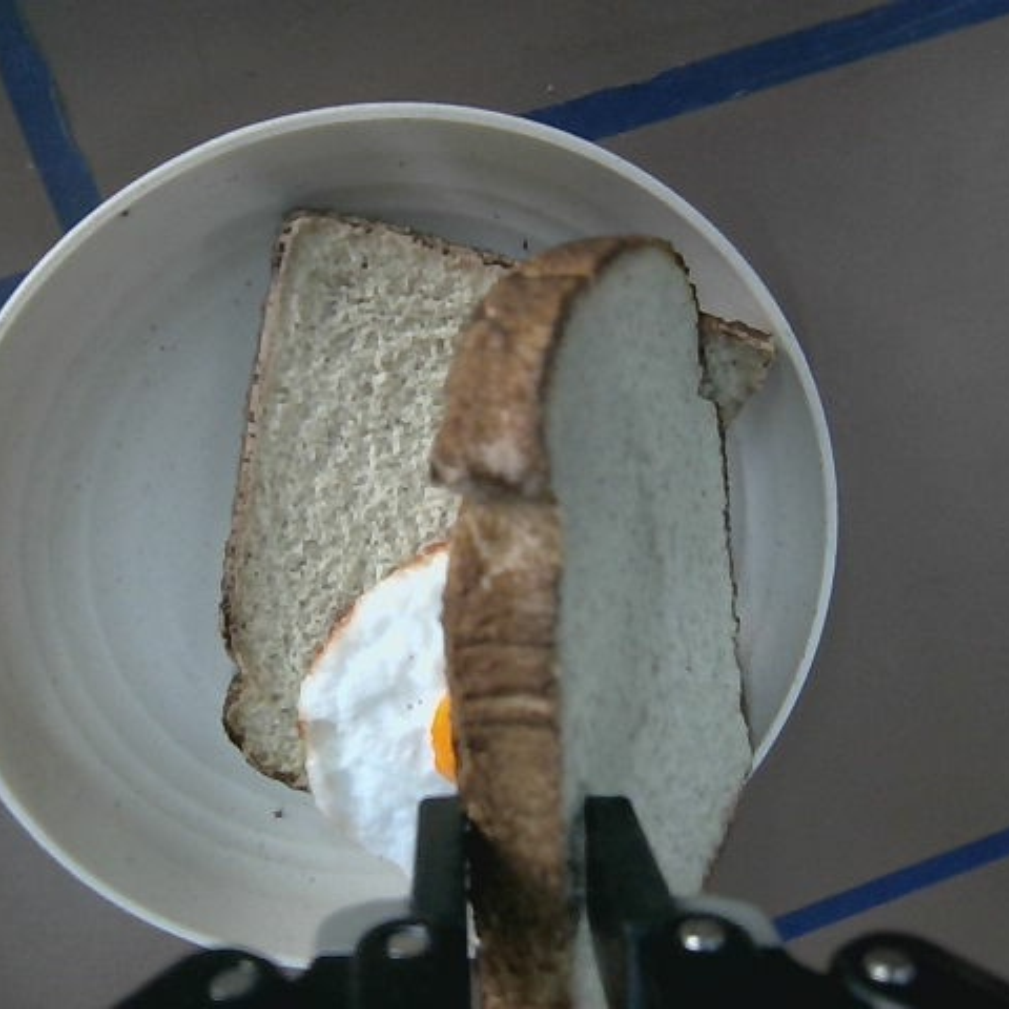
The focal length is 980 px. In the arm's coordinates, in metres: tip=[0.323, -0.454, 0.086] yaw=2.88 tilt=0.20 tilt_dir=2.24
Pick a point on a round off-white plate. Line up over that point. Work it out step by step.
Round off-white plate: at (51, 631)
Spot straight below the gripper: (526, 856)
Error right in the image ≈ -0.090 m
Error up in the image ≈ 0.018 m
Image right, in the arm's axes = (cos(yaw), sin(yaw)) = (cos(2.88), sin(2.88)) = (-0.966, 0.259)
Image up, in the arm's axes = (-sin(yaw), cos(yaw)) = (-0.259, -0.966)
Move = error right · image right + error up · image up = -0.090 · (-0.966, 0.259) + 0.018 · (-0.259, -0.966) = (0.082, -0.041) m
Target = tip + move = (0.323, -0.454) + (0.082, -0.041) = (0.405, -0.495) m
Length of the move = √(0.082² + (-0.041)²) = 0.092 m
Lined up before the move (within 0.02 m)? 0.092 ≥ 0.02, so no
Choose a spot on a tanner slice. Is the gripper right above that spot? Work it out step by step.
Tanner slice: at (358, 461)
Spot straight below the gripper: (526, 856)
Error right in the image ≈ -0.020 m
Error up in the image ≈ 0.055 m
Image right, in the arm's axes = (cos(yaw), sin(yaw)) = (cos(2.88), sin(2.88)) = (-0.966, 0.259)
Image up, in the arm's axes = (-sin(yaw), cos(yaw)) = (-0.259, -0.966)
Move = error right · image right + error up · image up = -0.020 · (-0.966, 0.259) + 0.055 · (-0.259, -0.966) = (0.005, -0.058) m
Target = tip + move = (0.323, -0.454) + (0.005, -0.058) = (0.328, -0.512) m
Length of the move = √(0.005² + (-0.058)²) = 0.058 m
Lined up (within 0.02 m)? 0.058 ≥ 0.02, so no
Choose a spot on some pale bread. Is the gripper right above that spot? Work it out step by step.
Pale bread: at (631, 631)
Spot straight below the gripper: (526, 856)
Error right in the image ≈ 0.018 m
Error up in the image ≈ 0.037 m
Image right, in the arm's axes = (cos(yaw), sin(yaw)) = (cos(2.88), sin(2.88)) = (-0.966, 0.259)
Image up, in the arm's axes = (-sin(yaw), cos(yaw)) = (-0.259, -0.966)
Move = error right · image right + error up · image up = 0.018 · (-0.966, 0.259) + 0.037 · (-0.259, -0.966) = (-0.027, -0.031) m
Target = tip + move = (0.323, -0.454) + (-0.027, -0.031) = (0.296, -0.485) m
Length of the move = √((-0.027)² + (-0.031)²) = 0.041 m
Lined up (within 0.02 m)? 0.041 ≥ 0.02, so no
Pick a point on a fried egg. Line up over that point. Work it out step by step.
Fried egg: at (375, 717)
Spot straight below the gripper: (526, 856)
Error right in the image ≈ -0.020 m
Error up in the image ≈ -0.004 m
Image right, in the arm's axes = (cos(yaw), sin(yaw)) = (cos(2.88), sin(2.88)) = (-0.966, 0.259)
Image up, in the arm's axes = (-sin(yaw), cos(yaw)) = (-0.259, -0.966)
Move = error right · image right + error up · image up = -0.020 · (-0.966, 0.259) + (-0.004) · (-0.259, -0.966) = (0.020, -0.001) m
Target = tip + move = (0.323, -0.454) + (0.020, -0.001) = (0.343, -0.455) m
Length of the move = √(0.020² + (-0.001)²) = 0.02002 m
Lined up before the move (within 0.02 m)? 0.02002 ≥ 0.02, so no
